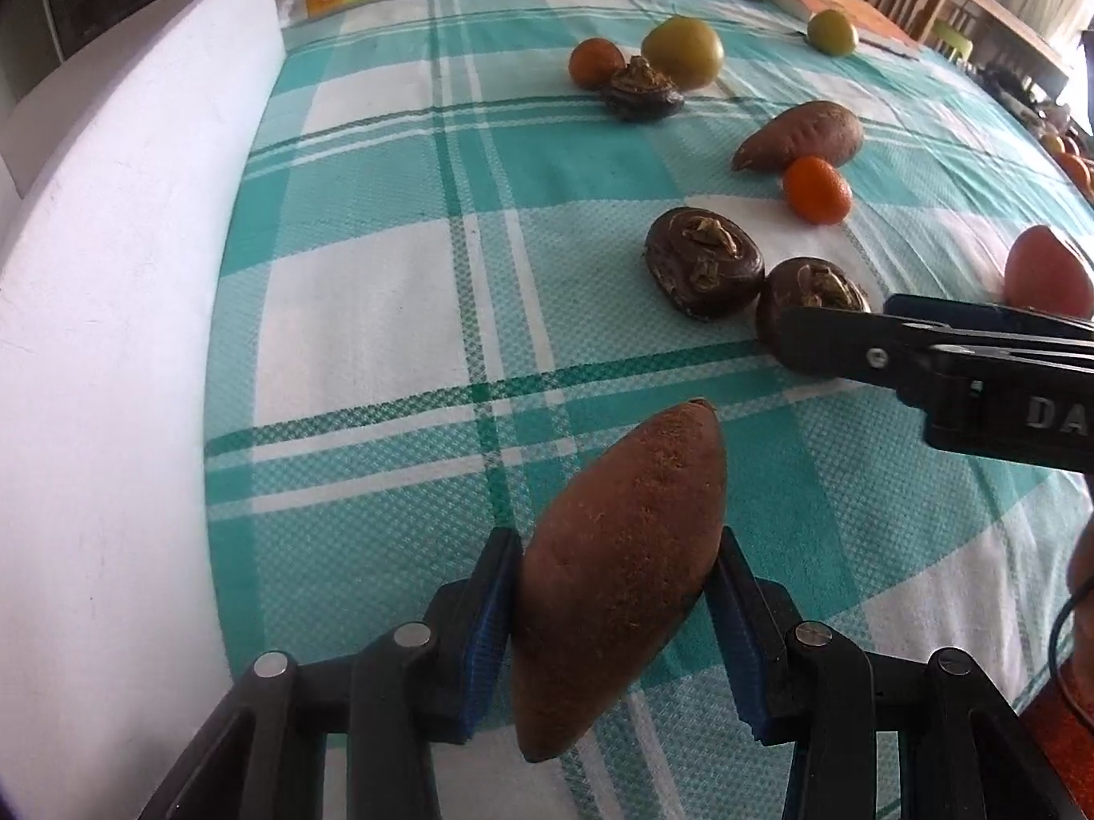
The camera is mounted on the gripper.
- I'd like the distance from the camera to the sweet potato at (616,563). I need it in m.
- It's roughly 0.085 m from the lens.
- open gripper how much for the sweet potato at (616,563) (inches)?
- The sweet potato at (616,563): about 1.3 in.
